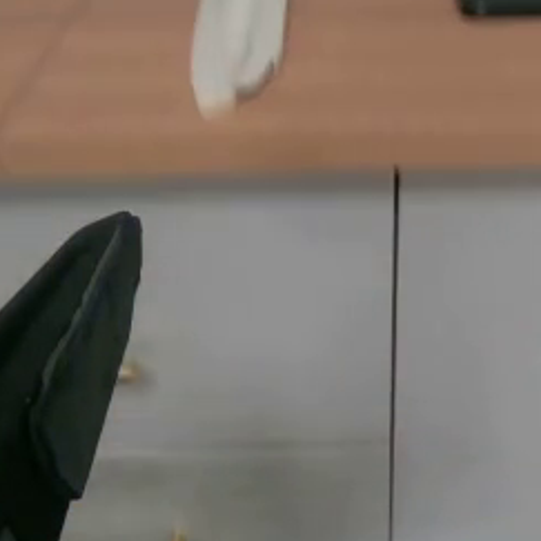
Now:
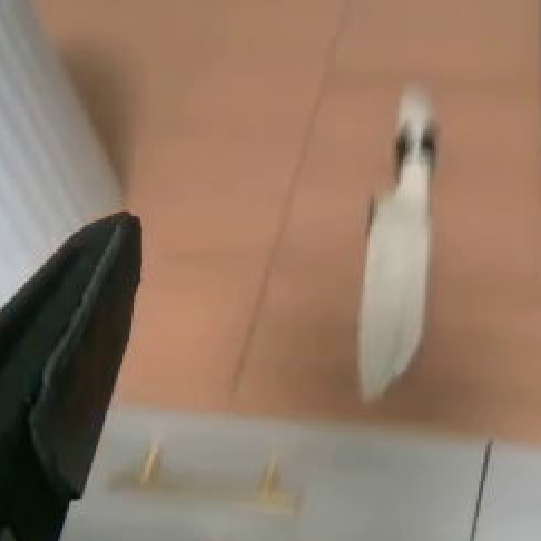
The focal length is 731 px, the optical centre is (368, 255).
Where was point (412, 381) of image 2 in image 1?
[272, 90]
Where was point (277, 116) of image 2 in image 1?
out of view
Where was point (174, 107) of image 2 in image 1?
out of view
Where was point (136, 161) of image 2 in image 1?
out of view
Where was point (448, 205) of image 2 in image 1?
out of view
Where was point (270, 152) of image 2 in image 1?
out of view
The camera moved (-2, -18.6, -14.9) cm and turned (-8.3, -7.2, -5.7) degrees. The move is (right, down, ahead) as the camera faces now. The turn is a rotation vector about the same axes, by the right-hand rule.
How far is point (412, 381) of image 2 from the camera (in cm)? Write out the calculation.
Match in image 1: (272, 90)
Lens distortion: small
Corrected for the turn = (272, 90) rotated by (8.3, 7.2, 5.7) degrees = (385, -29)
Disparity in y = -29 − 381 = -410 px
Pixels from centre = -29 − 255 = -284 px
Depth = (focal length × move down − pixels from centre × move ahead) ÷ disparity = (731 × (-18.6) − (-284) × (-14.9)) ÷ (-410) = (-13596.6 − 4231.6) ÷ (-410) = -17828.2 ÷ (-410) = 43.5 cm
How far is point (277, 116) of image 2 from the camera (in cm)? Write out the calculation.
Match in image 1: out of view, so can't triangulate
Depth ≈ 60.1 cm
